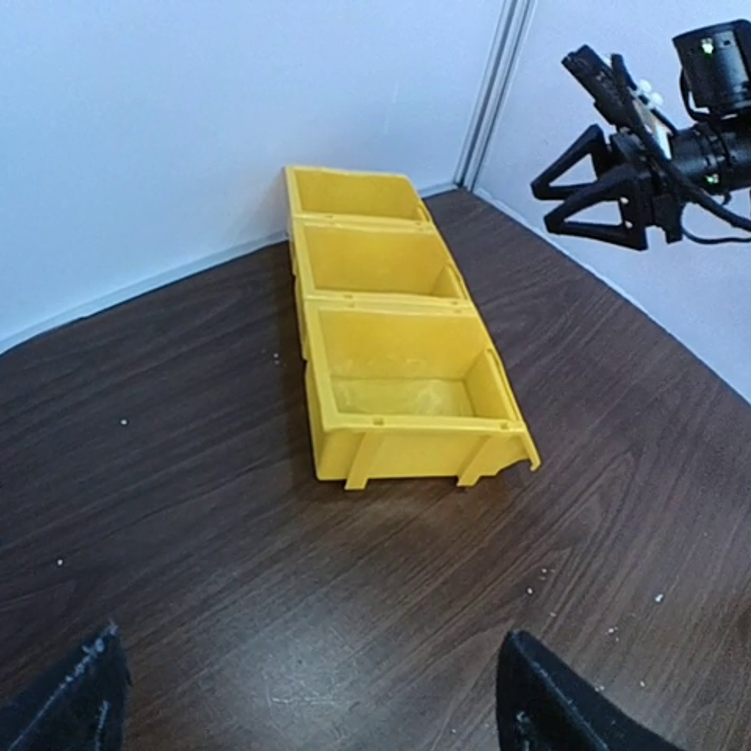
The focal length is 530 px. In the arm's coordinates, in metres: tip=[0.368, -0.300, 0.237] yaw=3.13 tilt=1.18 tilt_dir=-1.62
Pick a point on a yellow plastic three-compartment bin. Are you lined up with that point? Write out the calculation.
Yellow plastic three-compartment bin: at (409, 391)
Where the gripper would land if it went straight down: (266, 749)
Offset right in the image ≈ 0.104 m
Offset up in the image ≈ 0.274 m
Image right, in the arm's axes = (cos(yaw), sin(yaw)) = (cos(3.13), sin(3.13)) = (-1.000, 0.012)
Image up, in the arm's axes = (-sin(yaw), cos(yaw)) = (-0.012, -1.000)
Move = offset right × image right + offset up × image up = 0.104 × (-1.000, 0.012) + 0.274 × (-0.012, -1.000) = (-0.107, -0.273) m
Goal = tip + move = (0.368, -0.300) + (-0.107, -0.273) = (0.261, -0.573) m
Distance to move = √((-0.107)² + (-0.273)²) = 0.293 m
Lined up (within 0.02 m)? 0.293 ≥ 0.02, so no
